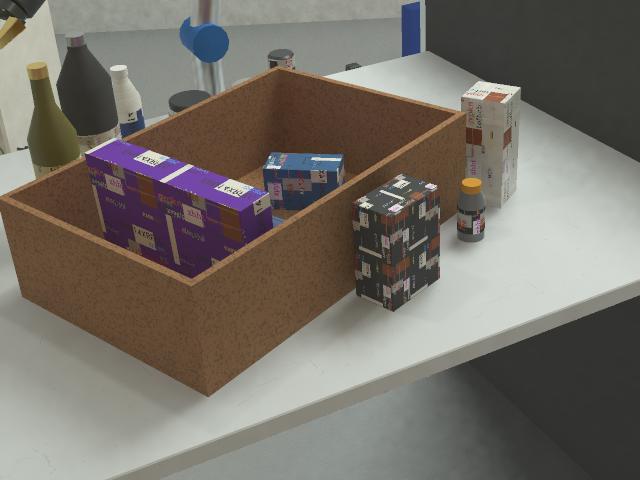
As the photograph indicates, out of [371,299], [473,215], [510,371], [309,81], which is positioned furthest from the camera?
[510,371]

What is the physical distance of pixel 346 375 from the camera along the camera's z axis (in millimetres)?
1285

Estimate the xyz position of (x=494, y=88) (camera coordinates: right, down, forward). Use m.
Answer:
(0.281, -0.244, 1.592)

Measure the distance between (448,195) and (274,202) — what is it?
0.961 ft

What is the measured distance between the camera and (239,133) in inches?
68.74

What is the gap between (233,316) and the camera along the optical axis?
4.118 ft

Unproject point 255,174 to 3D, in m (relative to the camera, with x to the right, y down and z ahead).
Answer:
(-0.117, -0.119, 1.792)

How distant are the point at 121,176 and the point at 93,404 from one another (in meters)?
0.333

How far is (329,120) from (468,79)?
1.644ft

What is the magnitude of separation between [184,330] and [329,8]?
391.1cm

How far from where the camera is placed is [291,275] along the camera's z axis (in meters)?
1.326

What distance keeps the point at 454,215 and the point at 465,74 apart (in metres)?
0.623

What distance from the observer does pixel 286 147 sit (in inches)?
73.00

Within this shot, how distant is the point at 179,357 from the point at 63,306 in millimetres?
247

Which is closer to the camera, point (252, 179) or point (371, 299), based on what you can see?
point (371, 299)

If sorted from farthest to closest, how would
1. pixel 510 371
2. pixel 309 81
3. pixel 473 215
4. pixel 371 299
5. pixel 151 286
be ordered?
pixel 510 371, pixel 309 81, pixel 473 215, pixel 371 299, pixel 151 286

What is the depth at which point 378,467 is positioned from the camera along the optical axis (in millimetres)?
2239

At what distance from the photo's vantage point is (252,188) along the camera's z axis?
131.1cm

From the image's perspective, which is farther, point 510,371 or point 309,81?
point 510,371

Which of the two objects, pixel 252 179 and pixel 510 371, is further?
pixel 510 371

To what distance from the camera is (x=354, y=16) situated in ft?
16.216

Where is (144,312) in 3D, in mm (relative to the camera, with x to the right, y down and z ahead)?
(-226, 93, 1275)

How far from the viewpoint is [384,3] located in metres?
4.904
